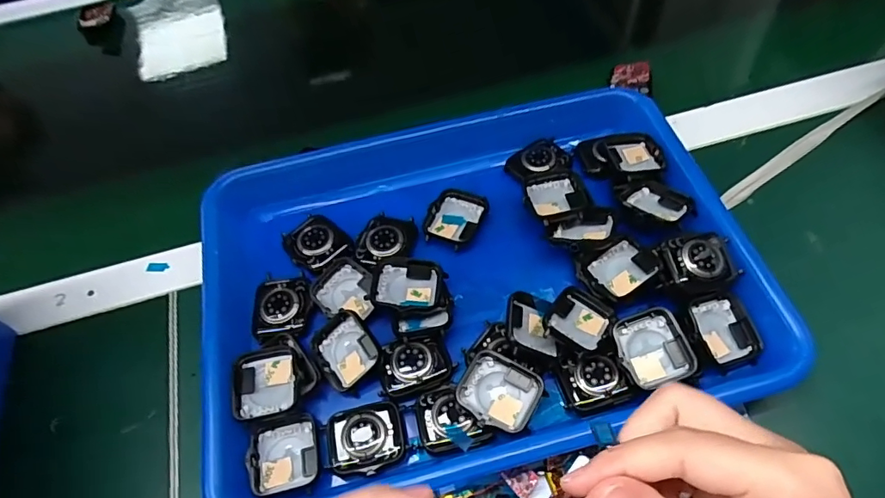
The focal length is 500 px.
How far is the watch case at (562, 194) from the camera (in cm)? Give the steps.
Opposite edges: (527, 203), (584, 186)
True size ~ 4.0 cm
Size in the image = sqrt((584 - 527)**2 + (203 - 186)**2) = 59 px
Distance = focal length * true size / size in the image = 500 * 4.0 / 59 = 33.9 cm
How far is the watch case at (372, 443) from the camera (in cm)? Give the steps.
Opposite edges: (327, 440), (406, 440)
True size ~ 4.3 cm
Size in the image = 406 - 327 = 79 px
Distance = focal length * true size / size in the image = 500 * 4.3 / 79 = 27.2 cm
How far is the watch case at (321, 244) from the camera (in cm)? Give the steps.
Opposite edges: (292, 261), (340, 228)
True size ~ 4.0 cm
Size in the image = sqrt((340 - 292)**2 + (261 - 228)**2) = 58 px
Distance = focal length * true size / size in the image = 500 * 4.0 / 58 = 34.5 cm
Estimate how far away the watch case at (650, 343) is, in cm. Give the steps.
Opposite edges: (636, 314), (663, 386)
True size ~ 4.3 cm
Size in the image = sqrt((663 - 636)**2 + (386 - 314)**2) = 77 px
Distance = focal length * true size / size in the image = 500 * 4.3 / 77 = 27.9 cm
